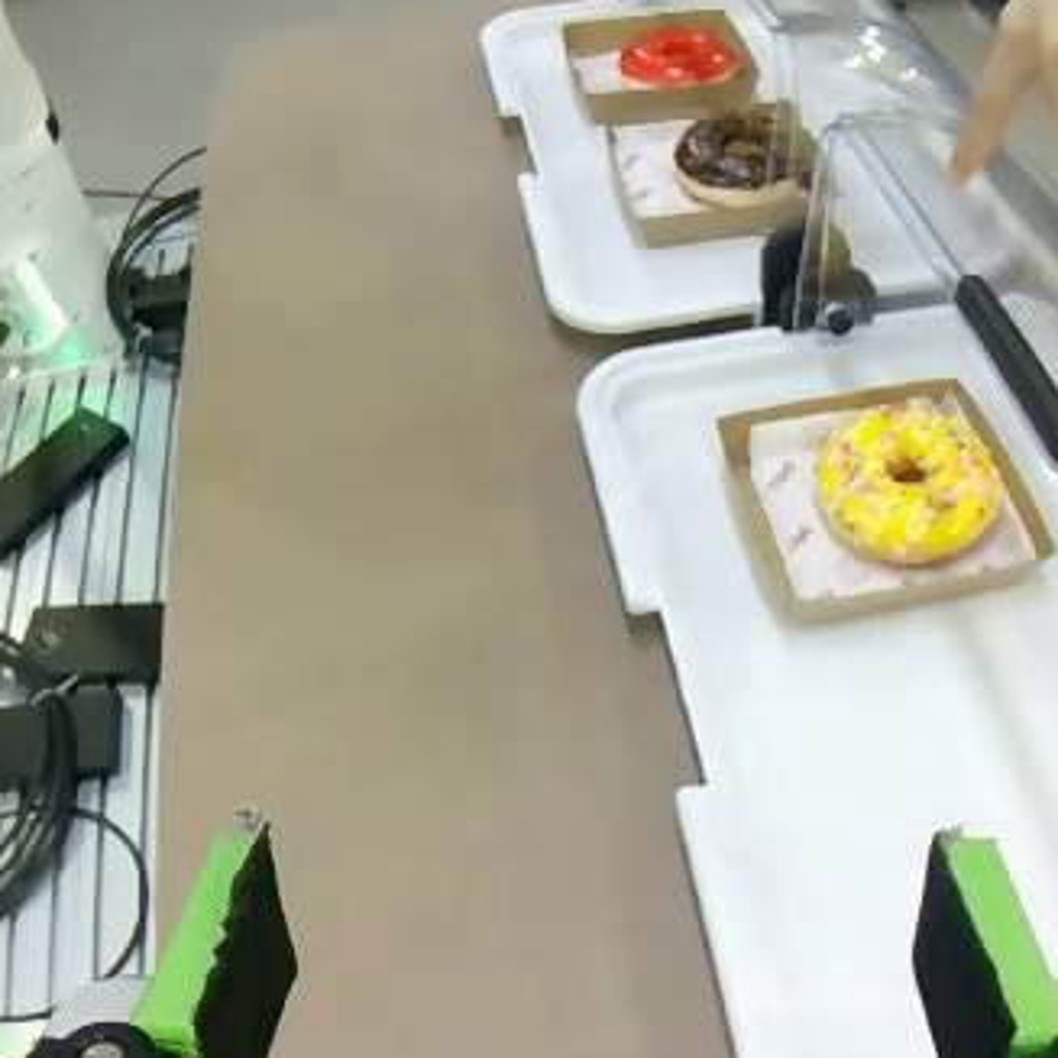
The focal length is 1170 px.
Q1. please estimate depth for the yellow donut
1) 59.8 cm
2) 38.1 cm
A1. 1) 59.8 cm

Q2. What depth does the camera see the shallow cardboard box at pixel 732,428 at?
1) 32.5 cm
2) 61.8 cm
A2. 2) 61.8 cm

Q3. Width of the yellow donut greater than 20 cm?
1) No
2) Yes
A3. 1) No

